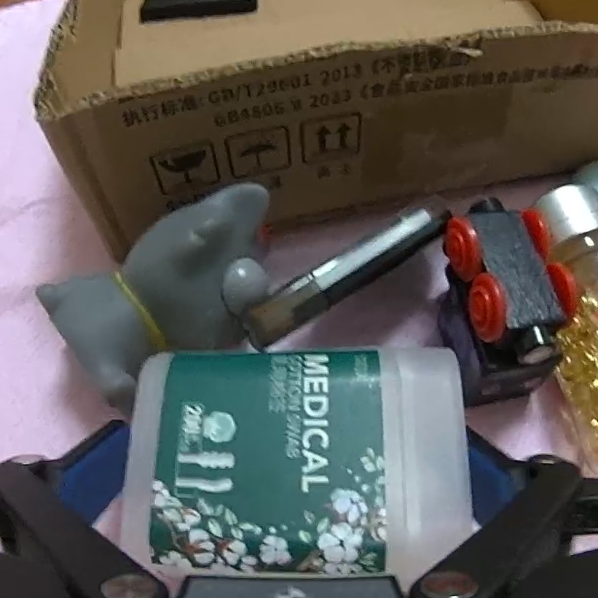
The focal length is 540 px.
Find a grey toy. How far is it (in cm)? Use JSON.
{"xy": [184, 285], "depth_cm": 14.7}
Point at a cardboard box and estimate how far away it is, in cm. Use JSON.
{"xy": [508, 55], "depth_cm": 15.3}
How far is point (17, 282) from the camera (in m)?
0.199
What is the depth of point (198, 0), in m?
0.267
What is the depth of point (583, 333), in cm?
14.8
